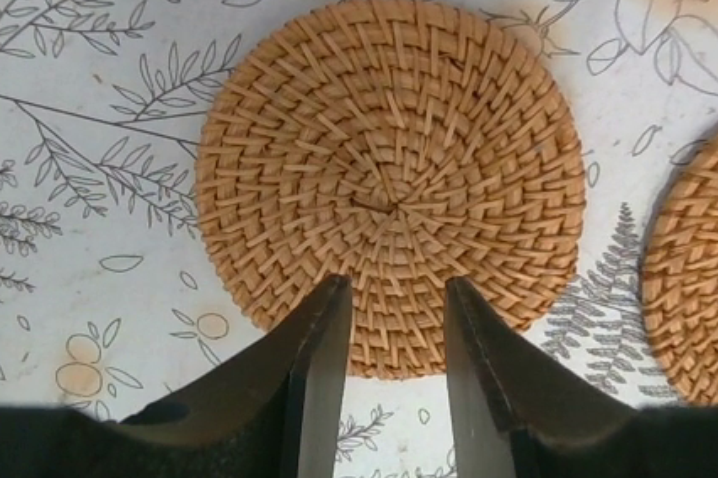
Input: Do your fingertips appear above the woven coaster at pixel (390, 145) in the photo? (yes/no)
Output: No
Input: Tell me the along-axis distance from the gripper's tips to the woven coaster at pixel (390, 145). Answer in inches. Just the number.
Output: 1.3
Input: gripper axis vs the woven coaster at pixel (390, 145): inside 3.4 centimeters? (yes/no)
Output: Yes
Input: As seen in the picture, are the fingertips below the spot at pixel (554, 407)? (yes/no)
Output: No
